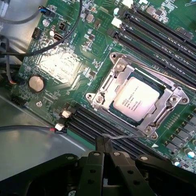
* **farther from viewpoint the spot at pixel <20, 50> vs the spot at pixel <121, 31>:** the spot at pixel <20, 50>
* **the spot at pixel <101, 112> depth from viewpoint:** 20 centimetres
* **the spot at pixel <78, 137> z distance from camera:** 21 centimetres
